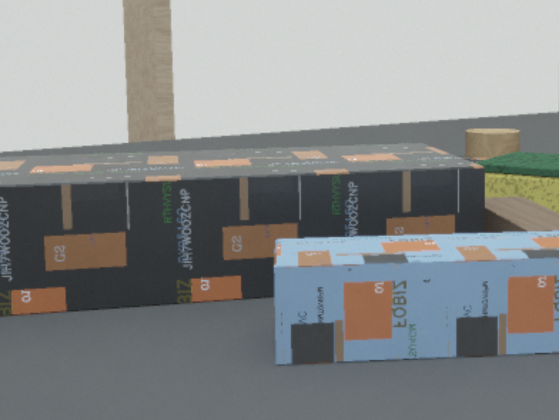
Quick one: the point at <545, 186> or the box located at <516, 293>, which is farther out from the camera? the point at <545, 186>
Camera-wise, the point at <532, 186> or the point at <435, 169>, which is closer? the point at <435, 169>
Is it the point at <60, 210> or the point at <284, 342> that's closer to the camera? the point at <284, 342>
Estimate the camera's range to the point at <119, 235>. Use cm. 41.0 cm
